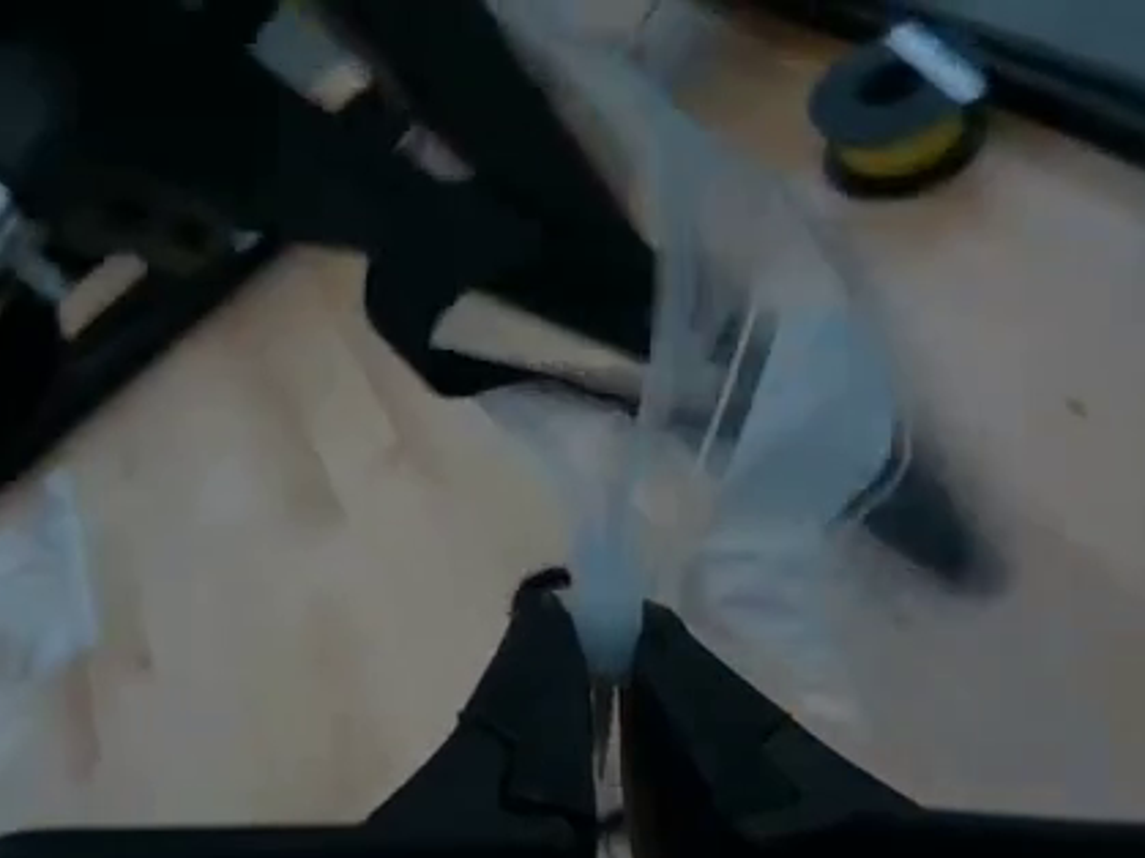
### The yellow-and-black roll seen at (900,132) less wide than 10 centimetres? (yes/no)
Yes

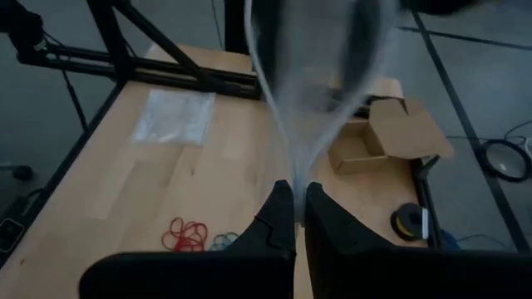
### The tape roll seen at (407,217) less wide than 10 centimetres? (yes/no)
Yes

